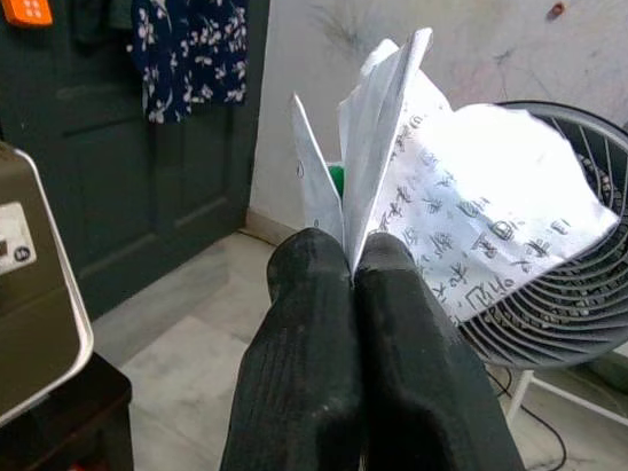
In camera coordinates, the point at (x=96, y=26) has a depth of 86.0 cm.
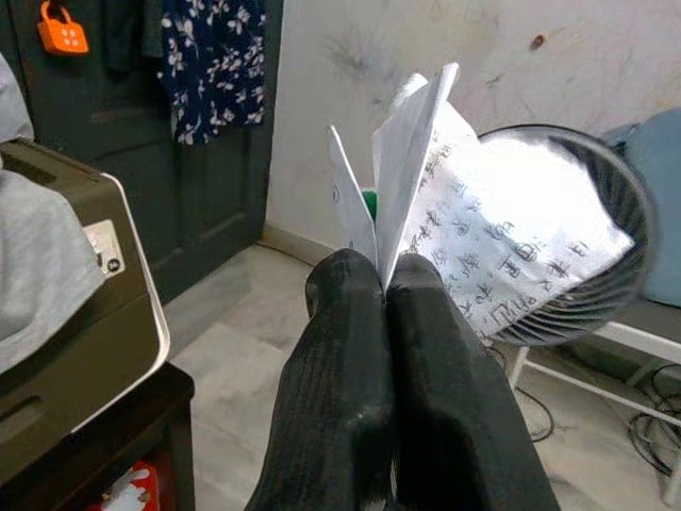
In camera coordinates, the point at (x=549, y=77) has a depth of 111.1 cm.
